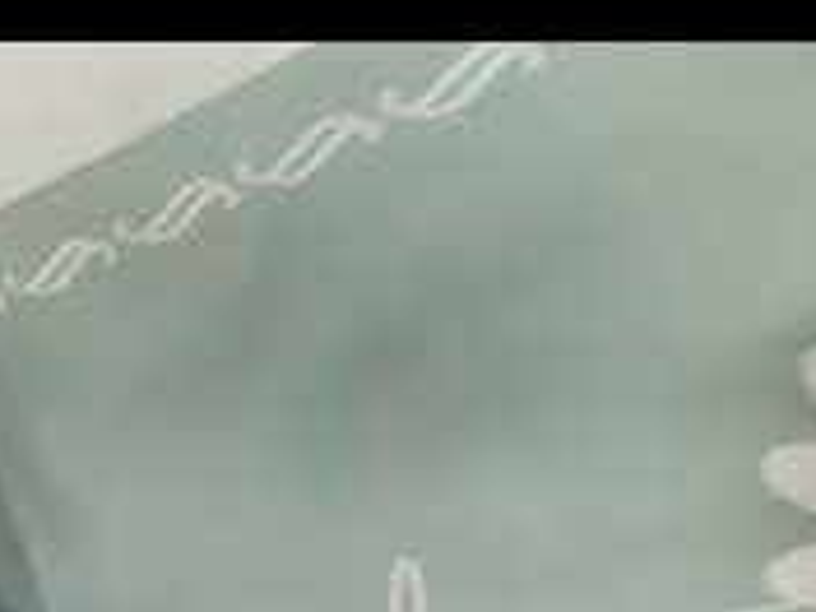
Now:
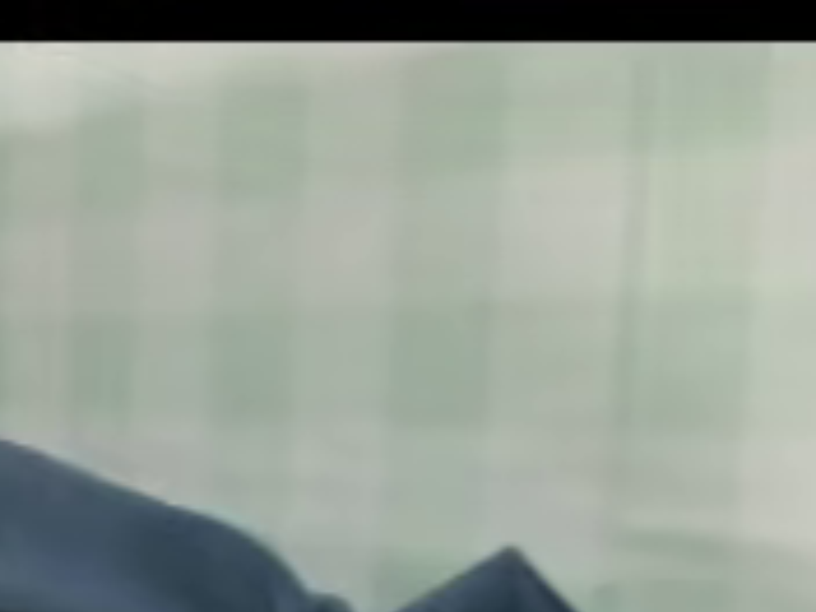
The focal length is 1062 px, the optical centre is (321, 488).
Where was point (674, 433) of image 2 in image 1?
out of view
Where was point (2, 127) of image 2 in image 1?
out of view
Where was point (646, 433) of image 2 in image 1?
out of view
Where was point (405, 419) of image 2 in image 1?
out of view
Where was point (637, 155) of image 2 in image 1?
out of view
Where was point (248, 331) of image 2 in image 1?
out of view
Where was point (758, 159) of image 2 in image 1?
out of view
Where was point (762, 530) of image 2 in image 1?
out of view
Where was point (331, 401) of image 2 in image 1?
out of view
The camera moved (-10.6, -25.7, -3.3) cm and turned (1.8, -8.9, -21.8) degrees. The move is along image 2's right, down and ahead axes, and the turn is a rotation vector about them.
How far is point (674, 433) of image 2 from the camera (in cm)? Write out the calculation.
In image 1: out of view, so can't triangulate
Depth: about 30.6 cm
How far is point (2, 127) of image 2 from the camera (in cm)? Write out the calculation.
In image 1: out of view, so can't triangulate
Depth: about 48.7 cm
